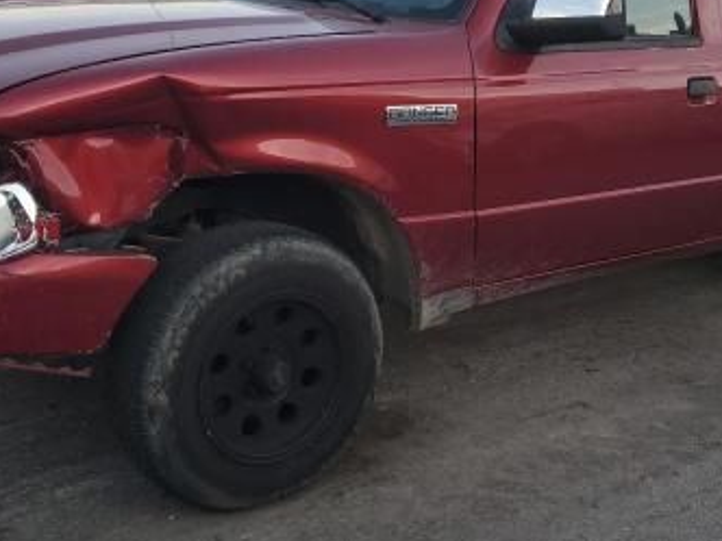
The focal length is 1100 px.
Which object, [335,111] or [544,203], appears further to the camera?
[544,203]

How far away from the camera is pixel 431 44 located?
325 centimetres

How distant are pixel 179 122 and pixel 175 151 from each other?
7 cm

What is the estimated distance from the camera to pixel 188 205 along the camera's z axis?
3010 millimetres

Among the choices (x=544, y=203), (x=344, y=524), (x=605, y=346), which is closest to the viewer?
(x=344, y=524)

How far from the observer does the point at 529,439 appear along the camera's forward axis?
3.63 m

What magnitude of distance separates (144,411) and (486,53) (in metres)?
1.49

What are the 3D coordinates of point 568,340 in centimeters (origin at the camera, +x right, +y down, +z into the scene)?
(89, 30, 465)

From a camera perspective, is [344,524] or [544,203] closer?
[344,524]

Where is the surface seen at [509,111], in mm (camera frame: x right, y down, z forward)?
(469, -499, 3425)

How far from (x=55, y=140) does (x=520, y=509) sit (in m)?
1.63

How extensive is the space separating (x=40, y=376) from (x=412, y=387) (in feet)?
4.43

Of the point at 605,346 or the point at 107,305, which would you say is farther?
the point at 605,346

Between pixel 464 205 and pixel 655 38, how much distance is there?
114cm

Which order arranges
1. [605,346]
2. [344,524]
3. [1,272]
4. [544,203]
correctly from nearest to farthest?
[1,272]
[344,524]
[544,203]
[605,346]

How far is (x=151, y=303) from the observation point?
9.22 ft

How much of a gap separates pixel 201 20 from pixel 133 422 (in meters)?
1.16

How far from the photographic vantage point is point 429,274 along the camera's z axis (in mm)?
3417

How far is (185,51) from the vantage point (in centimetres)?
284

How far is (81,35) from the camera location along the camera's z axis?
2.90m

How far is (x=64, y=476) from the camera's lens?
330cm

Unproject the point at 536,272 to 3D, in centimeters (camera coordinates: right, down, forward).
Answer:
(60, 1, 373)

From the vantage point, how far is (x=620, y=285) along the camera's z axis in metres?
5.51
